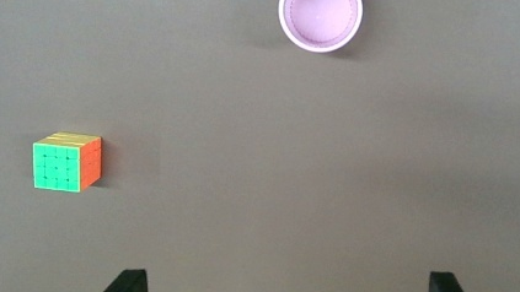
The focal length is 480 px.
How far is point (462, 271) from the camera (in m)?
0.679
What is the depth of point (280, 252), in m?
0.677
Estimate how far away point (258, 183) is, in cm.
65.5
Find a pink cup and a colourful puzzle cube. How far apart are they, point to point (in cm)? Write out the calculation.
Pink cup: at (321, 9), depth ≈ 59.9 cm
Colourful puzzle cube: at (66, 158), depth ≈ 59.0 cm
Gap in the image plane ≈ 36.8 cm
Depth gap = 59.9 - 59.0 = 0.9 cm
Straight-line distance = sqrt(gap in the image plane^2 + depth gap^2) = sqrt(36.8^2 + 0.9^2) = 36.8 cm
